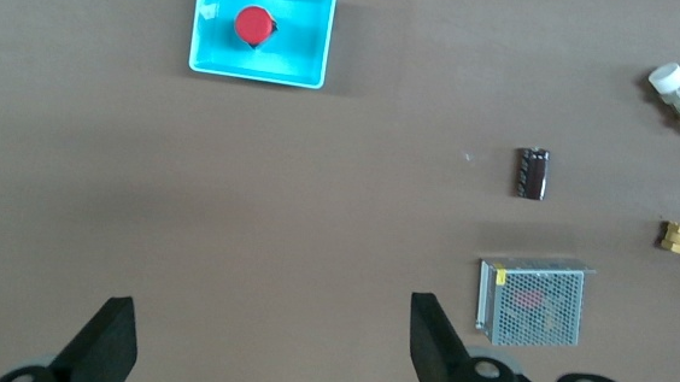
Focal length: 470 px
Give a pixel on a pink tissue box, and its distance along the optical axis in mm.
Not in view
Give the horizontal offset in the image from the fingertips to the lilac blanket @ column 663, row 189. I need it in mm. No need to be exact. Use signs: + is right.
Can't see any lilac blanket
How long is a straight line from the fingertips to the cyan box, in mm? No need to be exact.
432
